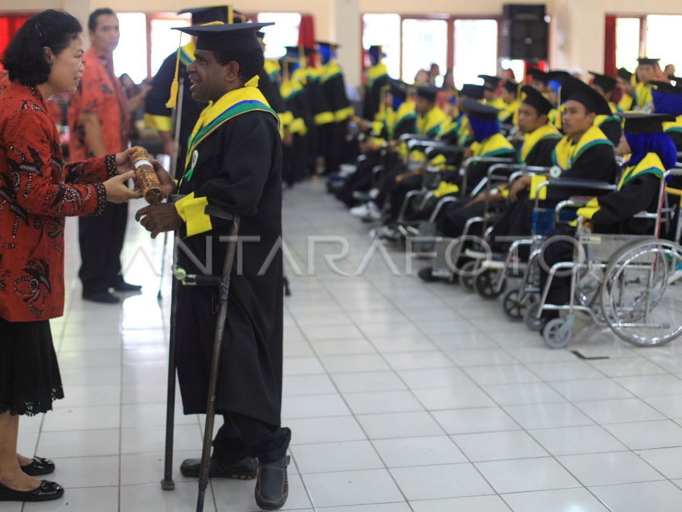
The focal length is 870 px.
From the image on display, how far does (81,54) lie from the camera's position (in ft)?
8.57

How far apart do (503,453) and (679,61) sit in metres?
10.3

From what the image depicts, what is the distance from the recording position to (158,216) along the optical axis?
2432mm

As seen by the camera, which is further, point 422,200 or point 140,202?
point 140,202

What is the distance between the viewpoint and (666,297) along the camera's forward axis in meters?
4.73

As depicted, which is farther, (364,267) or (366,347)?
(364,267)

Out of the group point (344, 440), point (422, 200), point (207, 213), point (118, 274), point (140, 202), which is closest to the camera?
point (207, 213)

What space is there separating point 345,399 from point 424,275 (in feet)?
7.44

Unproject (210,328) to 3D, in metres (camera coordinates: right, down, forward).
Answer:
(-0.38, 0.21, 2.57)

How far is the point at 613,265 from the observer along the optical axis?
4.07 meters

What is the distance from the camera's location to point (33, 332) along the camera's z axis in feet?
8.50

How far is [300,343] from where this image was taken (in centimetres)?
442

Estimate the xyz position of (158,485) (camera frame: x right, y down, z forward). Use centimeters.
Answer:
(-59, 74, 281)

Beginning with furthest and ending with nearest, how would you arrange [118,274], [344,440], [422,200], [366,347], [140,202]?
1. [140,202]
2. [422,200]
3. [118,274]
4. [366,347]
5. [344,440]

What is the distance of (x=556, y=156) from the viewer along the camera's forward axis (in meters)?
4.93

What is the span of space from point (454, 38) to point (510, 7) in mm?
1374

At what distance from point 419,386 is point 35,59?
207 cm

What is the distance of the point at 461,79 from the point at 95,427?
1393 cm

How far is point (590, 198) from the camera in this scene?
4.45m

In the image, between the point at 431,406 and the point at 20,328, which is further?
the point at 431,406

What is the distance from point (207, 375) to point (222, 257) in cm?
38

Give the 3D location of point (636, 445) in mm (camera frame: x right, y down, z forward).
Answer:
(1050, 676, 3088)

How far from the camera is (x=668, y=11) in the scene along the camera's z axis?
43.7 feet
